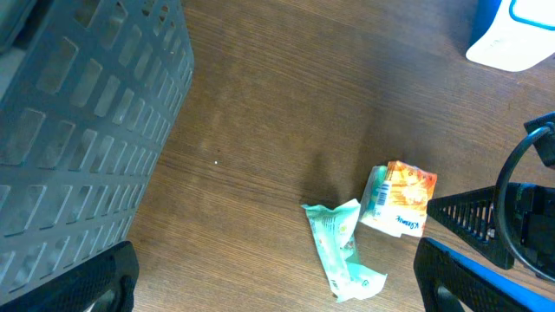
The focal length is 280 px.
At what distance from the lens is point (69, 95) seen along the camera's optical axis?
0.142 meters

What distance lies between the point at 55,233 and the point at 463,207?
0.324m

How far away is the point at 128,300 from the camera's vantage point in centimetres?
9.1

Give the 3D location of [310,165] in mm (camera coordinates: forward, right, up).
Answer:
(371, 41, -11)

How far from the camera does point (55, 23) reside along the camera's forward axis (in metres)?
0.116

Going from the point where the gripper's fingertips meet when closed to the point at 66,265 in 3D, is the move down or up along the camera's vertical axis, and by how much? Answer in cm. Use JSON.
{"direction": "down", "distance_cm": 4.8}

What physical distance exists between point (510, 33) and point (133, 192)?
48.7 centimetres

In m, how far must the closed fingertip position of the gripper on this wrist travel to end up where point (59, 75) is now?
0.128

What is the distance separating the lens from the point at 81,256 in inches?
8.97

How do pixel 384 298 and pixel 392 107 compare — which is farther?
pixel 392 107

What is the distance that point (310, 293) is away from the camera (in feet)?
1.144

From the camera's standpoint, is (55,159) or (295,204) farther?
(295,204)

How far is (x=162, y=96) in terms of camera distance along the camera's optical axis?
0.921 ft

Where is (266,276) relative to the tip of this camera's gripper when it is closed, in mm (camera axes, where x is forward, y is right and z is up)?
(253, -14, -115)

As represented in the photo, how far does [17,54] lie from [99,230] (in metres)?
0.186

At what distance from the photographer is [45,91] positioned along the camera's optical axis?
124mm

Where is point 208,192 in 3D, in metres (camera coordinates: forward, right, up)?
(0.358, -0.089, -0.046)

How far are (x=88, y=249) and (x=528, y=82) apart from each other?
581 mm

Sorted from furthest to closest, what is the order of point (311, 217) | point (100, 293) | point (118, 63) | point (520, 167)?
point (520, 167) → point (311, 217) → point (118, 63) → point (100, 293)

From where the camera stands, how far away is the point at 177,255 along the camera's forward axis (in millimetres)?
346

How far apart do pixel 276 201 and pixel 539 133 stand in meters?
0.264

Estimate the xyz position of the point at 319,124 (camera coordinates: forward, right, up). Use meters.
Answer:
(0.379, 0.055, 0.044)

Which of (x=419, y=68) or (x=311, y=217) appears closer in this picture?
(x=311, y=217)

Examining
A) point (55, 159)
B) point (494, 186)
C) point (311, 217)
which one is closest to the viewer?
point (55, 159)

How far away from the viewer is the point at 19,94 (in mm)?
111

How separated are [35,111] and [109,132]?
0.248 feet

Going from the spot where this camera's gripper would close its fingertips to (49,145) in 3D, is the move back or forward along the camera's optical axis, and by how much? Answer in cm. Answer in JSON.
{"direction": "forward", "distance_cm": 4.6}
